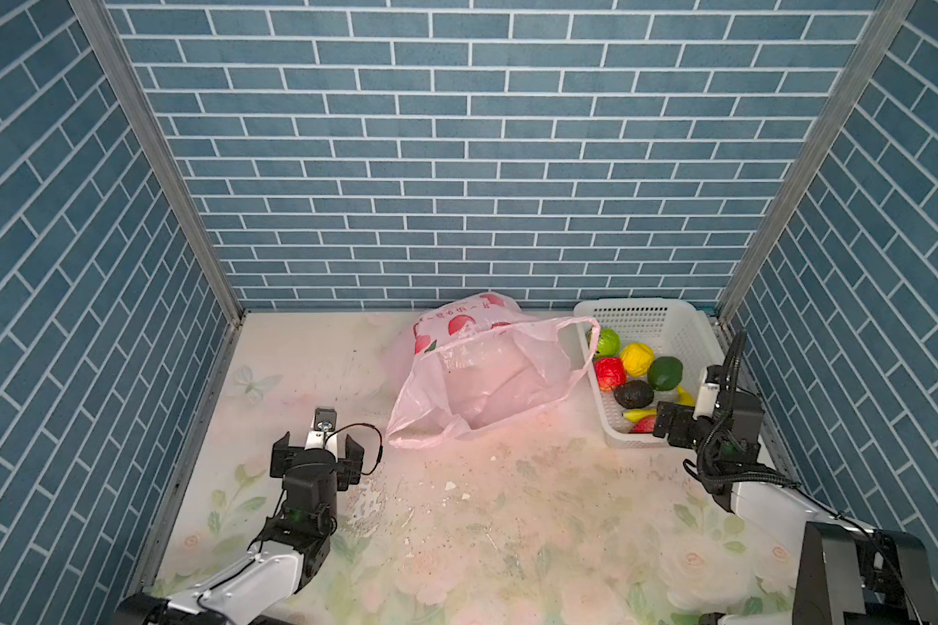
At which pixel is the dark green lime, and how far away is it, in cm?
(665, 373), 106.8 cm
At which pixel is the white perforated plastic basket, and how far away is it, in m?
(673, 328), 1.161 m
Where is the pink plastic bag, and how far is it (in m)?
(477, 364), 1.133 m
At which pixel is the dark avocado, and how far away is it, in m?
(634, 394), 1.020 m
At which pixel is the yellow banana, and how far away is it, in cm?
(628, 415), 101.7 cm
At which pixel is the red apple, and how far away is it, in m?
(609, 372), 1.038 m
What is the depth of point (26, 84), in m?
0.680
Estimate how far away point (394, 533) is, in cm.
89.6
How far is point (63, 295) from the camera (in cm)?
73.6
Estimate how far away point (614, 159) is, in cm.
97.8
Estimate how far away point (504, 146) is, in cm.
95.4
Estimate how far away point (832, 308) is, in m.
0.918
